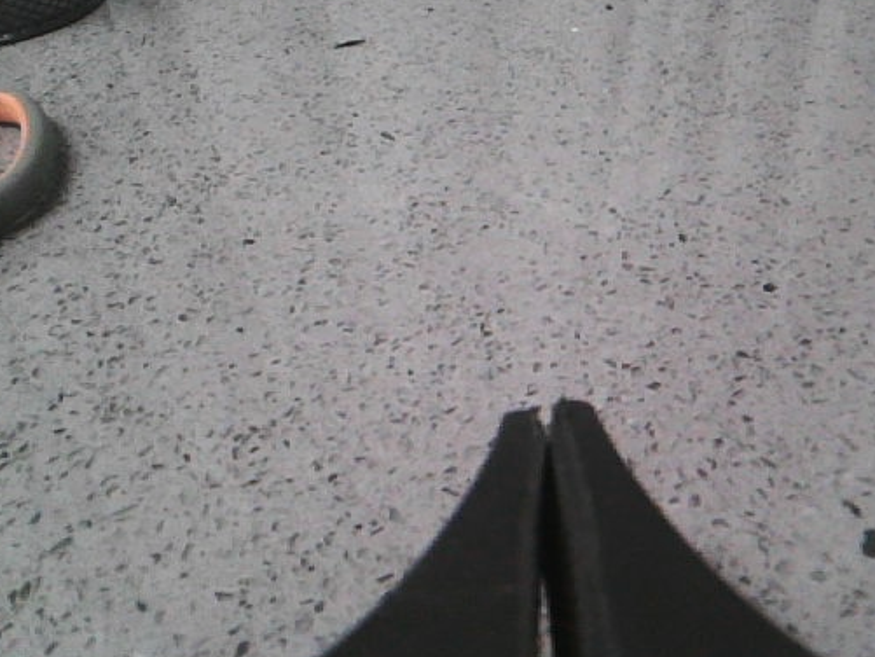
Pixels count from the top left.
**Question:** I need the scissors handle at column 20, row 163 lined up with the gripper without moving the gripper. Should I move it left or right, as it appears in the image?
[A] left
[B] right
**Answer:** B

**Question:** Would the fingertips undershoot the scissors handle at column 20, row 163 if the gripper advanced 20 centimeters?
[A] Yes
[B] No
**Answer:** B

